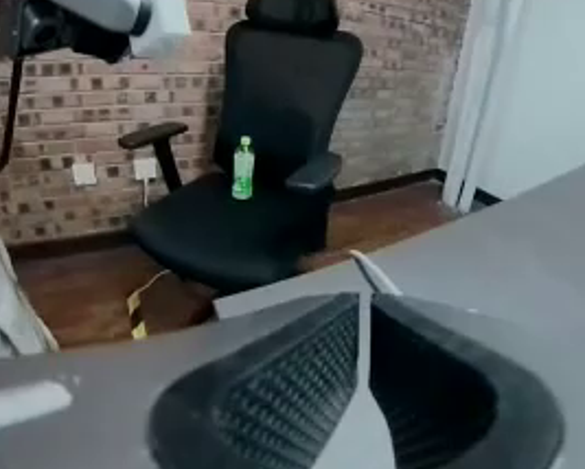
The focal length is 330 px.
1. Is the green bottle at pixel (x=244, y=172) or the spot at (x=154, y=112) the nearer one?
the green bottle at pixel (x=244, y=172)
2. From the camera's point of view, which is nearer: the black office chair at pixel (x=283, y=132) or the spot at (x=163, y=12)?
the spot at (x=163, y=12)
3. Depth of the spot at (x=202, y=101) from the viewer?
1263mm
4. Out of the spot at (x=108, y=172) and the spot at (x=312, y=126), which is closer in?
the spot at (x=312, y=126)
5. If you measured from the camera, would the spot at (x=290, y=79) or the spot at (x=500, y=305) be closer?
the spot at (x=500, y=305)
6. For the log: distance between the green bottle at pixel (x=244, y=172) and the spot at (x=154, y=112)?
503mm
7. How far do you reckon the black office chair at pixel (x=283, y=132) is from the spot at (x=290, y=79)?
165mm
